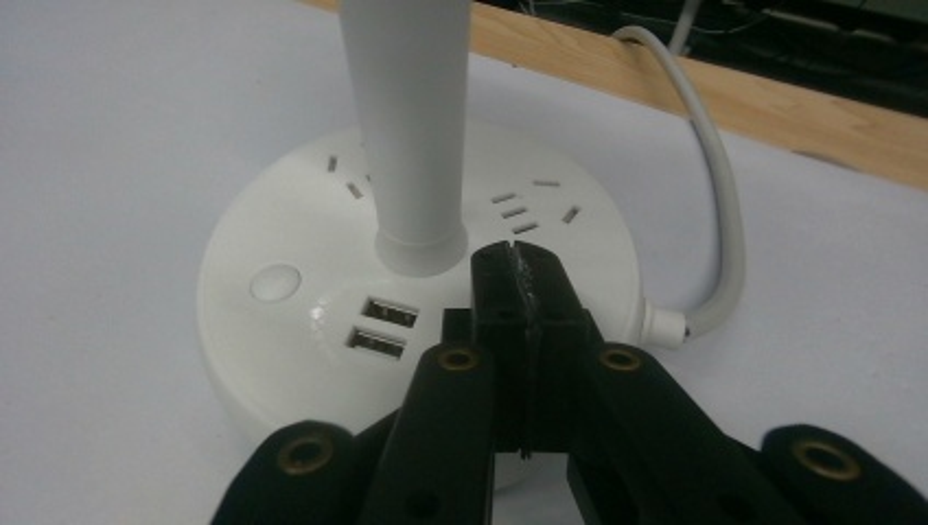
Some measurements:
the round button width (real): 1.2 cm
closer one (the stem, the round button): the stem
